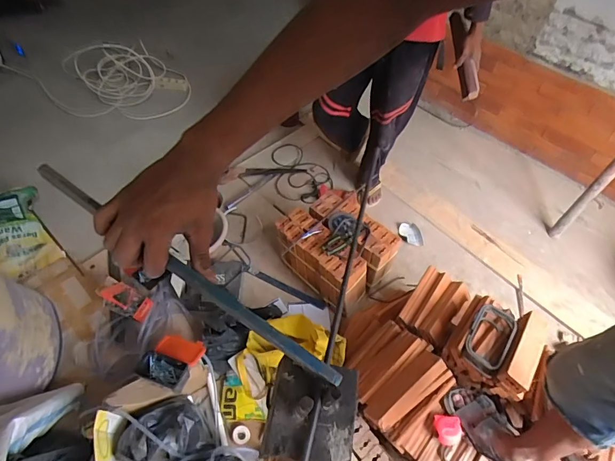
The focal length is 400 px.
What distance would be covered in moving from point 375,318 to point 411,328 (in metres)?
0.133

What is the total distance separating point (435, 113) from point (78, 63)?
194.1cm

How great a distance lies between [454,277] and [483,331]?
567mm

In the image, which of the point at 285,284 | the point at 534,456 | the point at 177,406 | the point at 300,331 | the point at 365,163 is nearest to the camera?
the point at 534,456

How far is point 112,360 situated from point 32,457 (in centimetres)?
32.8

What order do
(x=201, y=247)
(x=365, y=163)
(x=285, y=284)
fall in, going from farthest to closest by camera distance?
(x=365, y=163) > (x=285, y=284) > (x=201, y=247)

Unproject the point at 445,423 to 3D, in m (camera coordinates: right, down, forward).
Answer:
(0.358, 0.501, 1.031)

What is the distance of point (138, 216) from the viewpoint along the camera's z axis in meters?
0.381

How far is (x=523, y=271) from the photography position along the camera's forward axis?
1597mm

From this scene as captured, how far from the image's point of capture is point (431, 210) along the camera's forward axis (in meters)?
1.767

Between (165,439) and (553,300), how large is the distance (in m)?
1.442

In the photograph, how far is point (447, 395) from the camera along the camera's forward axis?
3.580 ft

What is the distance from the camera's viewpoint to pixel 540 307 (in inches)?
59.25

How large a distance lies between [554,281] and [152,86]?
7.148 ft

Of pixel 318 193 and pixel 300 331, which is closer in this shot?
pixel 300 331

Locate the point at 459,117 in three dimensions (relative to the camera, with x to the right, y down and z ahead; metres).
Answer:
(0.806, -0.600, 2.104)

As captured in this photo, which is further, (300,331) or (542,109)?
(542,109)

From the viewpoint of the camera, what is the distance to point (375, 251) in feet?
4.424

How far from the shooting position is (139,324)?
4.339ft

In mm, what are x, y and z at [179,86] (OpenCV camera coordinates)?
(-711, -800, 2213)

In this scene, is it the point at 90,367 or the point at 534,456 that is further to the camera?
the point at 90,367

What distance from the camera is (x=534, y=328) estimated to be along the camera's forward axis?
107.9 centimetres

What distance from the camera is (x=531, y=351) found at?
1.029 metres
